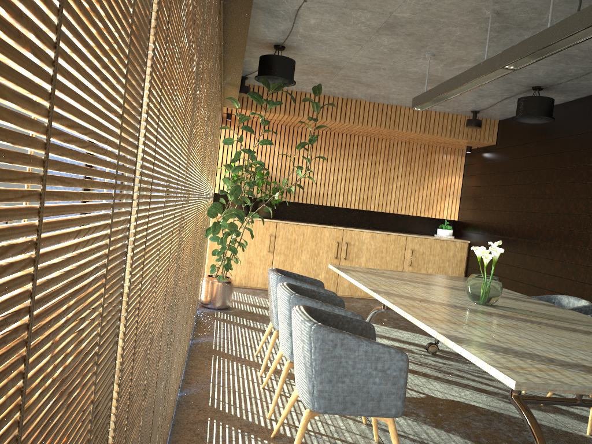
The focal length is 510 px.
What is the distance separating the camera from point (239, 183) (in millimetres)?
9703

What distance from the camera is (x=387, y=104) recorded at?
8.91 m

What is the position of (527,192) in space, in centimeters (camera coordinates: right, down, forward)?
(365, -46, 808)

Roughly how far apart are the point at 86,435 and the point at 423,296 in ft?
12.4

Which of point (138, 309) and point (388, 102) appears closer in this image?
point (138, 309)

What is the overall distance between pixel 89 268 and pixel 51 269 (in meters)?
0.20

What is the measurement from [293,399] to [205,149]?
1.99 m

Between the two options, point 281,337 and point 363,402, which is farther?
point 281,337

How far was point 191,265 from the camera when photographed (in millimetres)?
3819

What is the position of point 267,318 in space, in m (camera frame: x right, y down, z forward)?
(-0.38, 1.32, 7.01)

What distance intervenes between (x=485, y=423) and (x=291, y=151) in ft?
21.8

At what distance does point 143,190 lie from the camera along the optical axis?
116 centimetres

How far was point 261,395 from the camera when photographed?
4.18 m

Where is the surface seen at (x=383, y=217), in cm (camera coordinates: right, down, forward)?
(175, -10, 1034)

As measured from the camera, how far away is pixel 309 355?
2.89m

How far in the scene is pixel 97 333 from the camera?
2.76 feet

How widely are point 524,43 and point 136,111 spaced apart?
3.74 m

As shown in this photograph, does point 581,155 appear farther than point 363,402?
Yes

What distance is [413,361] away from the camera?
5.69 meters

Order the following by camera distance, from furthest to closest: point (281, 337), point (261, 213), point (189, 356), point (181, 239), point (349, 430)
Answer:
point (261, 213) → point (189, 356) → point (281, 337) → point (349, 430) → point (181, 239)

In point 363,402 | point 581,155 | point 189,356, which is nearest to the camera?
point 363,402

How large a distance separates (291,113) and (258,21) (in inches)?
124

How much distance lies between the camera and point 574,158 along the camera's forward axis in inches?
278
